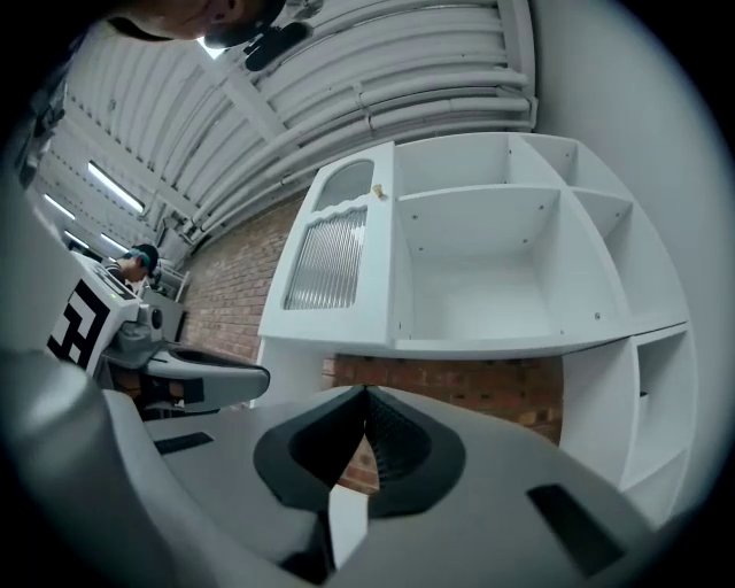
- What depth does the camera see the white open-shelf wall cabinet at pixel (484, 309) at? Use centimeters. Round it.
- I'd estimate 44 centimeters.
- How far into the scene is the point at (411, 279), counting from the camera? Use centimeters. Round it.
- About 50 centimeters from the camera.
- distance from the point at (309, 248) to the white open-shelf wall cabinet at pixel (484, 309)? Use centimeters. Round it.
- Straight line: 50 centimeters.
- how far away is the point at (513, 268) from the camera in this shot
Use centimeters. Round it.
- About 44 centimeters from the camera.
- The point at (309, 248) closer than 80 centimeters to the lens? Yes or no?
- Yes.
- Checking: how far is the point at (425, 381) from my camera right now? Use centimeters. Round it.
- Depth: 48 centimeters.
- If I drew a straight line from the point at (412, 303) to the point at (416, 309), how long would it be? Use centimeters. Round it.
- Approximately 4 centimeters.
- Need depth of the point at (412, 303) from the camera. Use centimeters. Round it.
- 48 centimeters from the camera.
